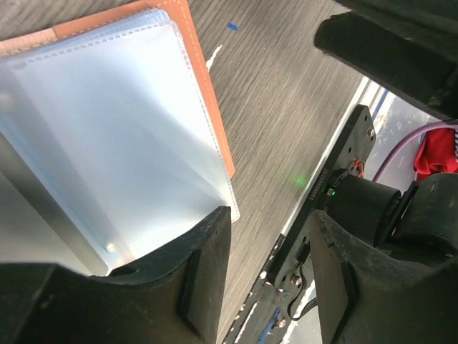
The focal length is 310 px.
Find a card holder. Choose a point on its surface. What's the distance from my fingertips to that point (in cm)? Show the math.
Where the fingertips would meet: at (268, 211), depth: about 14.9 cm
Card holder: at (91, 100), depth: about 11.1 cm
Ahead = object depth - fingertip depth = 11.1 - 14.9 = -3.8 cm
Right of the fingertips: about -6.3 cm
Down from the fingertips: about -4.4 cm
Straight-line distance = sqrt(ahead^2 + right^2 + down^2) = sqrt((-3.8)^2 + (-6.3)^2 + (-4.4)^2) = 8.6 cm
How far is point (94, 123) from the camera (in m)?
0.114
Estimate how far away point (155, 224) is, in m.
0.148
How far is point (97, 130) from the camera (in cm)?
11.5
